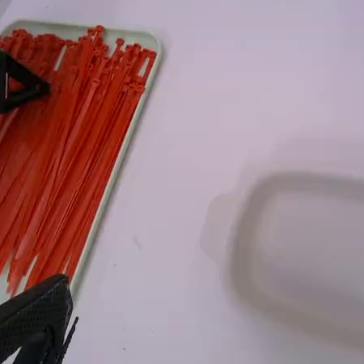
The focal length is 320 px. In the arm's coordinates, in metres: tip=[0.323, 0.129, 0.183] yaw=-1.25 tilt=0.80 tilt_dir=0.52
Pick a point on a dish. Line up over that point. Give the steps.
Dish: at (342, 252)
Going straight down, the gripper lands at: (271, 283)
Offset right in the image ≈ 0.067 m
Offset up in the image ≈ 0.026 m
Image right, in the arm's axes = (cos(yaw), sin(yaw)) = (cos(-1.25), sin(-1.25)) = (0.315, -0.949)
Image up, in the arm's axes = (-sin(yaw), cos(yaw)) = (0.949, 0.315)
Move = offset right · image right + offset up · image up = 0.067 · (0.315, -0.949) + 0.026 · (0.949, 0.315) = (0.046, -0.055) m
New position = tip + move = (0.323, 0.129) + (0.046, -0.055) = (0.369, 0.074) m
Distance to move = √(0.046² + (-0.055)²) = 0.072 m
Already lined up (within 0.02 m)? 0.072 ≥ 0.02, so no
